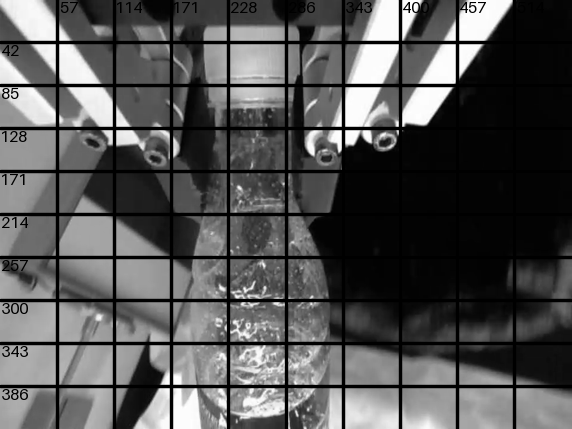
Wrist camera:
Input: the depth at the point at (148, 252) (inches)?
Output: 33.6
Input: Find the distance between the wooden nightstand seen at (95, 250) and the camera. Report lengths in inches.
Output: 29.1
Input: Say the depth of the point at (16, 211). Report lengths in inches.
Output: 34.2
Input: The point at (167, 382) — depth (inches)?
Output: 38.5
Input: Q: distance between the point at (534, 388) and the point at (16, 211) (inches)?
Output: 50.8
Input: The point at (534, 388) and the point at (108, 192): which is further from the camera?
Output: point at (108, 192)
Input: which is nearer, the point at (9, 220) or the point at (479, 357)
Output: point at (479, 357)
